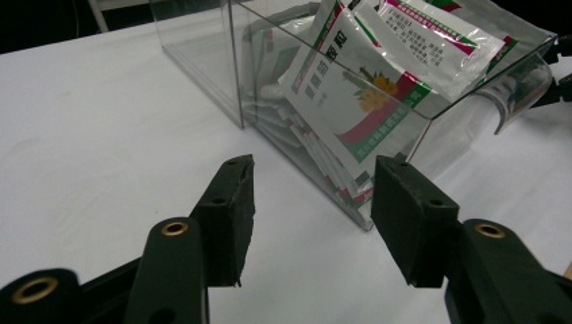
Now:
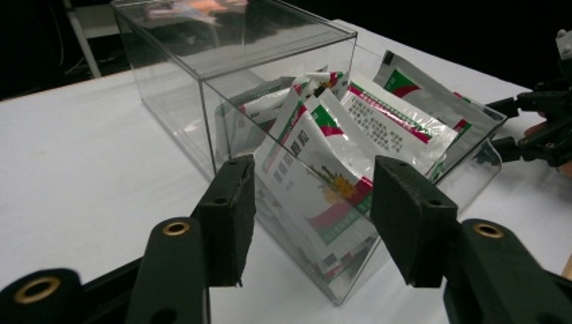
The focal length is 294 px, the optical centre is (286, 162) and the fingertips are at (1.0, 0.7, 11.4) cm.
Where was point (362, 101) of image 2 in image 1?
[400, 13]
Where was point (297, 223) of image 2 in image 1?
[327, 144]
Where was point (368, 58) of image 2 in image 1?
out of view
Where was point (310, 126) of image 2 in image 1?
[349, 24]
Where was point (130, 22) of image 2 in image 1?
out of view
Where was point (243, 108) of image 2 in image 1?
[270, 32]
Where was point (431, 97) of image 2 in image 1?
[473, 15]
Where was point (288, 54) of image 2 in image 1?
out of view
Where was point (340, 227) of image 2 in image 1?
[376, 138]
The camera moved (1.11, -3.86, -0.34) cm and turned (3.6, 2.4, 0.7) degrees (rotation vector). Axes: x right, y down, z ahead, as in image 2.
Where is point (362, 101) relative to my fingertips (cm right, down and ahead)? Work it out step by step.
In image 1: (400, 13)
Lens distortion: small
With the camera's turn undone = (400, 13) rotated by (-3.6, -2.4, -0.7) degrees = (381, 36)
Shift in y = 36 - 101 = -65 px
Pixels from centre = 36 - 162 = -126 px
Depth = (focal length × move down - pixels from centre × move ahead) / shift = (294 × (-3.86) - (-126) × (-0.34)) / (-65) = (-1134.84 - 42.84) / (-65) = -1177.68 / (-65) = 18.1 cm
Right of the camera = (x - centre x) × depth / focal length = (362 - 286) × 18.1 / 294 = 4.7 cm
Down from the camera = (y - centre y) × depth / focal length = (101 - 162) × 18.1 / 294 = -3.8 cm
From the fingertips = (right, down, depth) - fingertips = (4.7, -3.8, 18.1) - (1.0, 0.7, 11.4) = (3.7, -4.5, 6.7) cm
Between the fingers? no
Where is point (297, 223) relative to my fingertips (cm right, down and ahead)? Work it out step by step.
In image 1: (327, 144)
Lens distortion: small
With the camera's turn undone = (327, 144) rotated by (-3.6, -2.4, -0.7) degrees = (314, 162)
Shift in y = 162 - 223 = -61 px
Pixels from centre = 162 - 162 = 0 px
Depth = (focal length × move down - pixels from centre × move ahead) / shift = (294 × (-3.86) - 0 × (-0.34)) / (-61) = (-1134.84 - 0) / (-61) = -1134.84 / (-61) = 18.6 cm
Right of the camera = (x - centre x) × depth / focal length = (297 - 286) × 18.6 / 294 = 0.7 cm
Down from the camera = (y - centre y) × depth / focal length = (223 - 162) × 18.6 / 294 = 3.9 cm
From the fingertips = (right, down, depth) - fingertips = (0.7, 3.9, 18.6) - (1.0, 0.7, 11.4) = (-0.3, 3.2, 7.2) cm
Between the fingers? no
